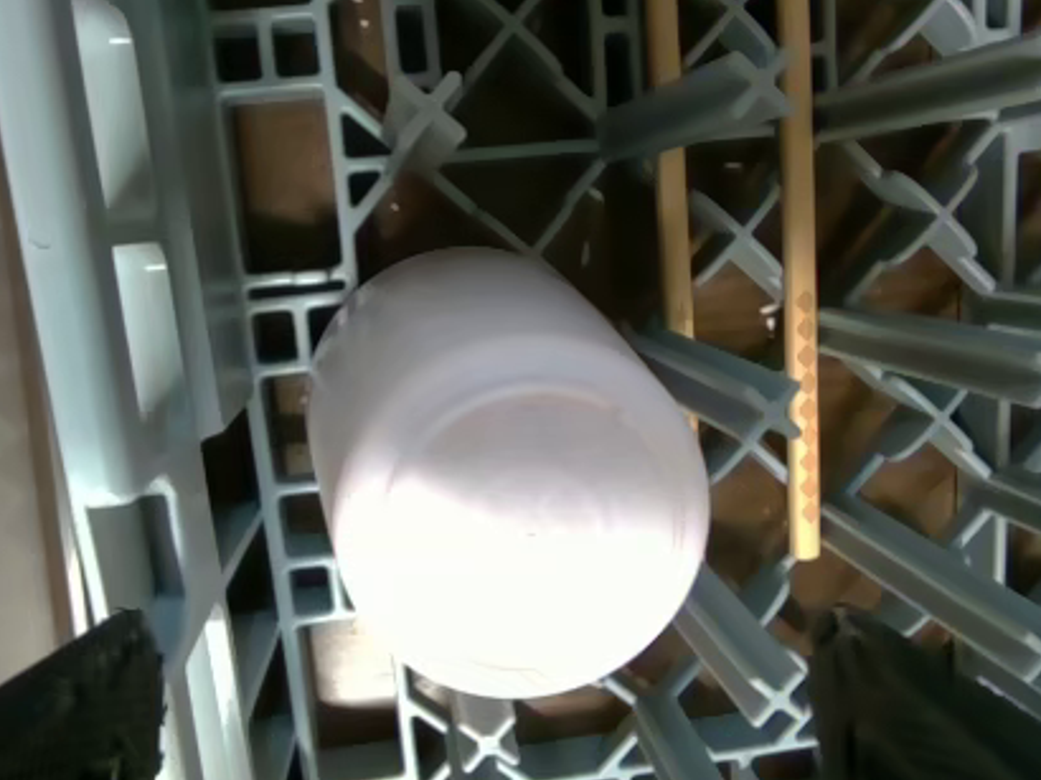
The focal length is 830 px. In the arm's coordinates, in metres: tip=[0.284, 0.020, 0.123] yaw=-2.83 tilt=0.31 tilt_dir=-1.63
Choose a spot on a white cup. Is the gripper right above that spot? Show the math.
White cup: at (506, 456)
Spot straight below the gripper: (446, 594)
Offset right in the picture ≈ 0.009 m
Offset up in the picture ≈ 0.021 m
Picture right, in the arm's axes = (cos(yaw), sin(yaw)) = (cos(-2.83), sin(-2.83)) = (-0.952, -0.307)
Picture up, in the arm's axes = (-sin(yaw), cos(yaw)) = (0.307, -0.952)
Move = offset right × picture right + offset up × picture up = 0.009 × (-0.952, -0.307) + 0.021 × (0.307, -0.952) = (-0.002, -0.023) m
New position = tip + move = (0.284, 0.020) + (-0.002, -0.023) = (0.282, -0.003) m
Distance to move = √((-0.002)² + (-0.023)²) = 0.023 m
Lined up (within 0.02 m)? 0.023 ≥ 0.02, so no
